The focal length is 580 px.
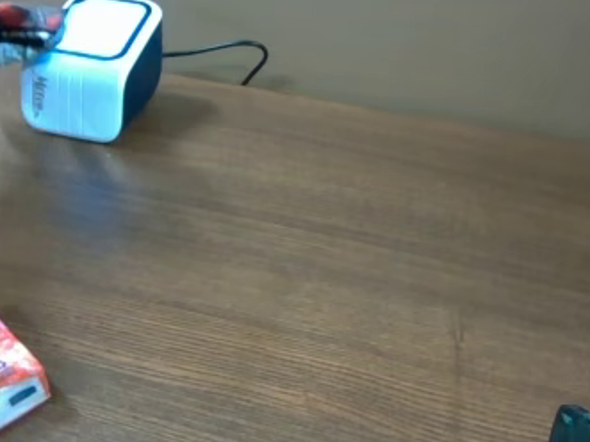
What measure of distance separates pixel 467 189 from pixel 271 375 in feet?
0.859

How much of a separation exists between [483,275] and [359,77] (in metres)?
0.280

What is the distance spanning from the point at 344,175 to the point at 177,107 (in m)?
0.180

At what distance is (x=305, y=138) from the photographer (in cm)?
51.9

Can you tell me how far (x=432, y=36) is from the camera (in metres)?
0.559

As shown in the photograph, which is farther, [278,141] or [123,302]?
[278,141]

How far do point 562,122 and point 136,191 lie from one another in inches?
16.68

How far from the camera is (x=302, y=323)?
0.329 metres

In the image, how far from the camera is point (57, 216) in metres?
0.382

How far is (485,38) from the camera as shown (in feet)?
1.813

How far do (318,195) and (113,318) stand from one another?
190mm

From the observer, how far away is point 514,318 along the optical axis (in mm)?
355

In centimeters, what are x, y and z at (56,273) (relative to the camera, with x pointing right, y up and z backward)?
(-14.2, -3.1, -33.6)

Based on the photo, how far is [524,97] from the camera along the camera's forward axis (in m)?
0.577

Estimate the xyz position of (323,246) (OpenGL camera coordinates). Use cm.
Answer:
(1.9, -1.7, -39.1)

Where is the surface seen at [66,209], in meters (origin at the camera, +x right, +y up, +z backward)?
(-0.157, 0.008, -0.389)

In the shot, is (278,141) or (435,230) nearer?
(435,230)

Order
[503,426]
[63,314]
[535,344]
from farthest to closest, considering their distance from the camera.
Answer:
[535,344]
[63,314]
[503,426]

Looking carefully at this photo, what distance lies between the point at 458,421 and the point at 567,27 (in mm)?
408

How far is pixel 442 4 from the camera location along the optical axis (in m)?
0.541

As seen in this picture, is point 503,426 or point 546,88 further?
point 546,88

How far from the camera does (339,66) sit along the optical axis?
1.932 ft

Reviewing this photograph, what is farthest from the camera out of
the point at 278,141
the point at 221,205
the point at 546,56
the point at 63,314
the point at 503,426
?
the point at 546,56
